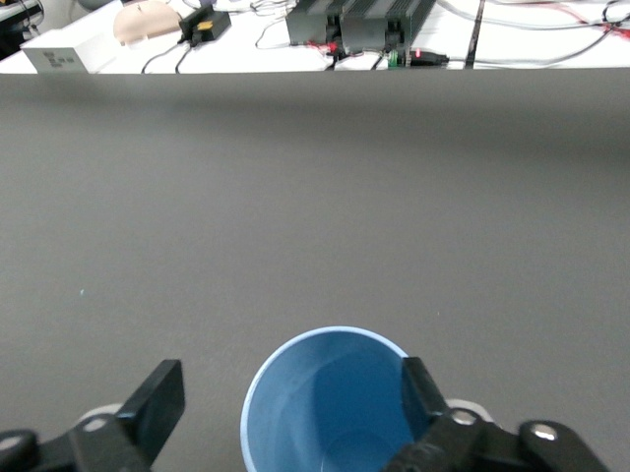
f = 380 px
Along the viewing direction, how far away is the cup near (331, 403)?
Roughly 21.3 centimetres from the viewpoint.

How much left-right adjustment before the fingers are lined up with the cup near (331, 403)?
About 1.8 centimetres to the right.

